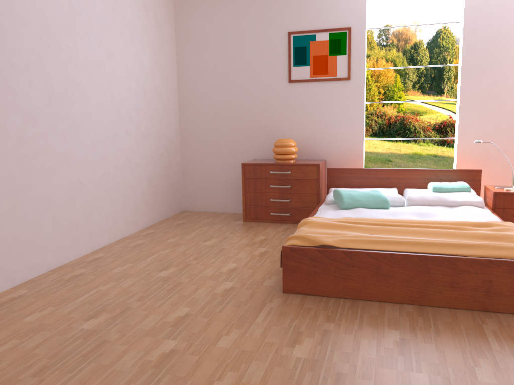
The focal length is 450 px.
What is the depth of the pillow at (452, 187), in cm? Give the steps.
Endpoints: (427, 188), (470, 187)
Actual span: about 38.4 cm
Span in pixels = sqrt((470 - 427)^2 + (188 - 187)^2) = 43 px
Distance from the camera = focal length * actual span / span in pixels = 450 * 38.4 / 43 = 401.9 cm
